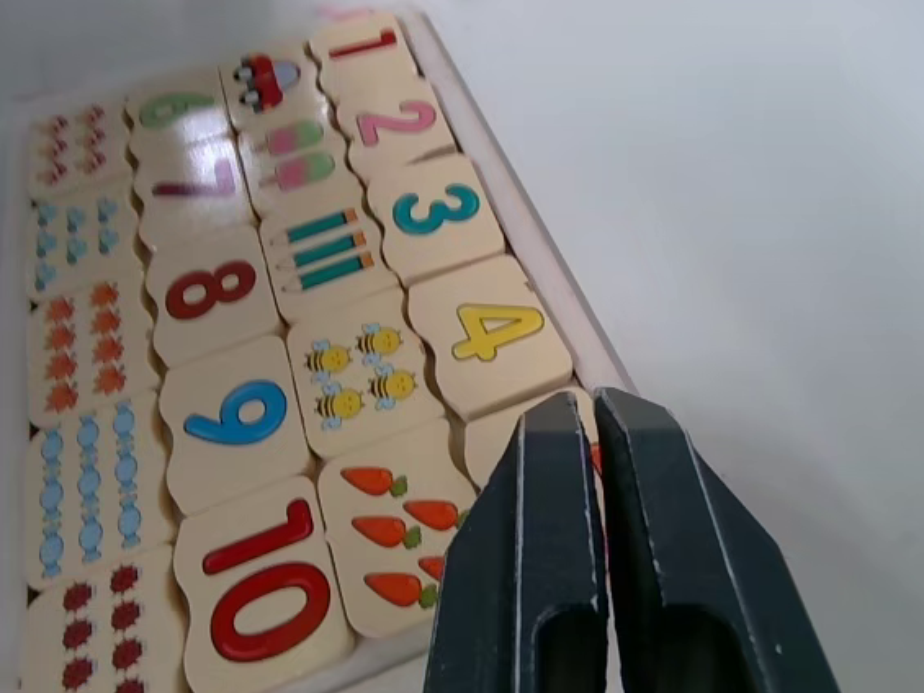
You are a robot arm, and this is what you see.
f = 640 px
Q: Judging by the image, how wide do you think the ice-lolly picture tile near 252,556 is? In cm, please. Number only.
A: 2.6
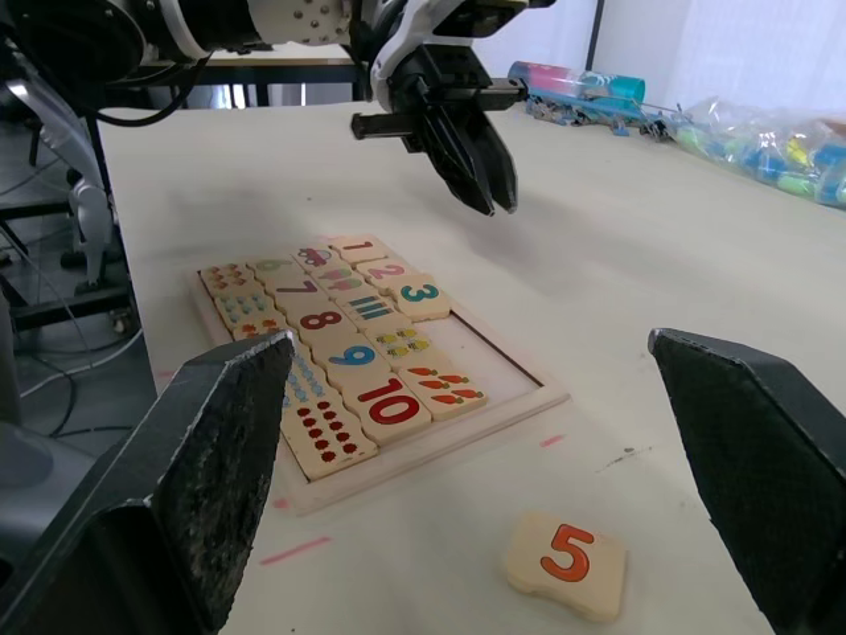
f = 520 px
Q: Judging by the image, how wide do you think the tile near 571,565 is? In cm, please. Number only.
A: 3.5
